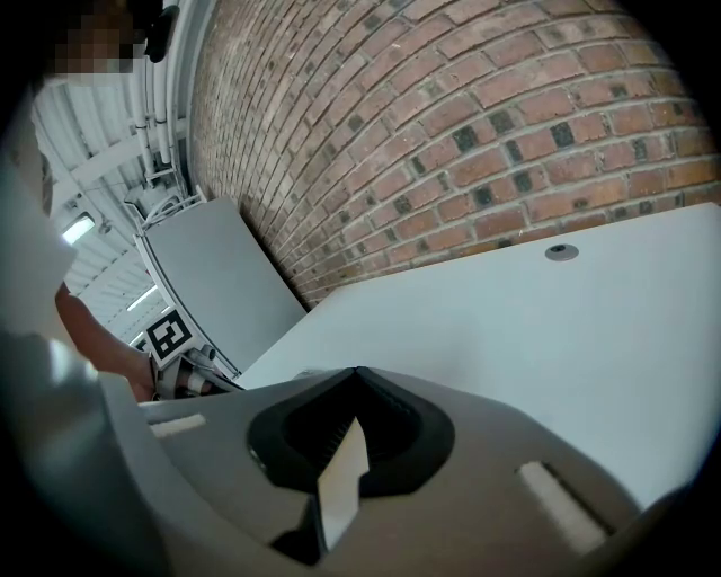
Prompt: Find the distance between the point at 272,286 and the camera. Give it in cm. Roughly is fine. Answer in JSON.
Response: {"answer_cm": 88}

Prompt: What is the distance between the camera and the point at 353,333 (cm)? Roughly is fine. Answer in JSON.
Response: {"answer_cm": 36}

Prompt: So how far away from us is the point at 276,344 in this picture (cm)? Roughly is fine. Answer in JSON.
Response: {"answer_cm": 56}

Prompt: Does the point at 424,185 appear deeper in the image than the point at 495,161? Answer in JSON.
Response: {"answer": true}

